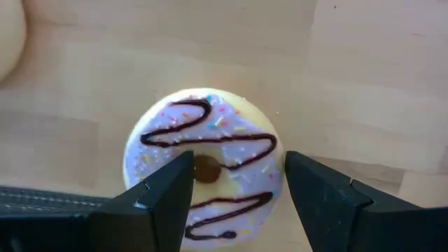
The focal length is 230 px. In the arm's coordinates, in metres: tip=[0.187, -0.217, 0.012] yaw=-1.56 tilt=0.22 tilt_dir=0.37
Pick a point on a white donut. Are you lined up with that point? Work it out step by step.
White donut: pixel (204, 121)
Going straight down, the gripper lands at: (245, 164)
Offset right in the picture ≈ -0.018 m
Offset up in the picture ≈ 0.022 m
Picture right, in the arm's axes = (cos(yaw), sin(yaw)) = (cos(-1.56), sin(-1.56)) = (0.011, -1.000)
Picture up, in the arm's axes = (-sin(yaw), cos(yaw)) = (1.000, 0.011)
Move = offset right * picture right + offset up * picture up = -0.018 * (0.011, -1.000) + 0.022 * (1.000, 0.011) = (0.022, 0.018) m
Goal = tip + move = (0.187, -0.217) + (0.022, 0.018) = (0.209, -0.199) m
Distance to move = sqrt(0.022^2 + 0.018^2) = 0.028 m
Lined up (within 0.02 m)? 0.028 >= 0.02, so no
